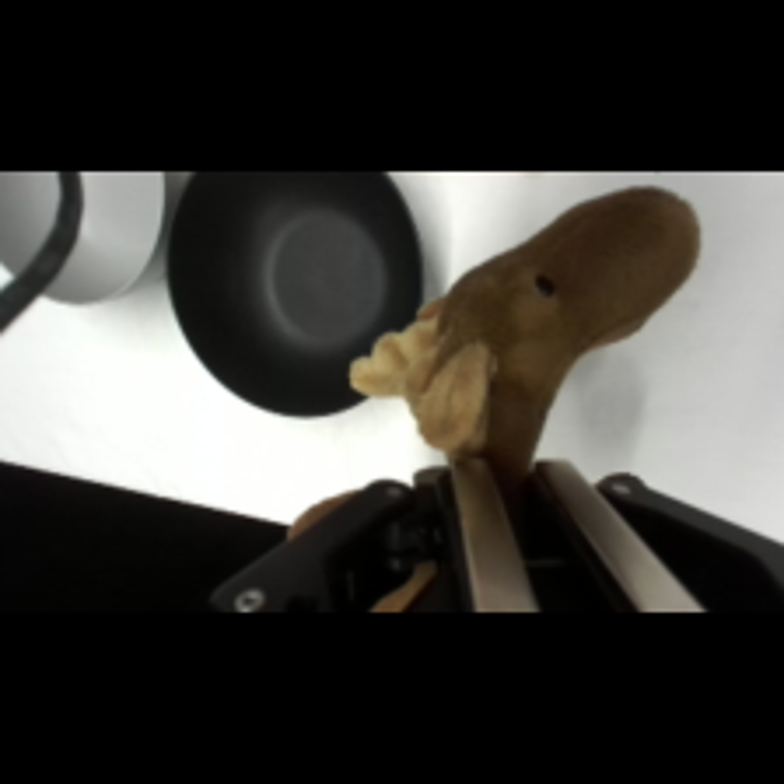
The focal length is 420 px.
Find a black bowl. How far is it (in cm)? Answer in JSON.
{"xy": [278, 281], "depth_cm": 32.2}
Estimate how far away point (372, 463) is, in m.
0.34
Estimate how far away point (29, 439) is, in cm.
43.3
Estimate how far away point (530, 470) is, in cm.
11.9
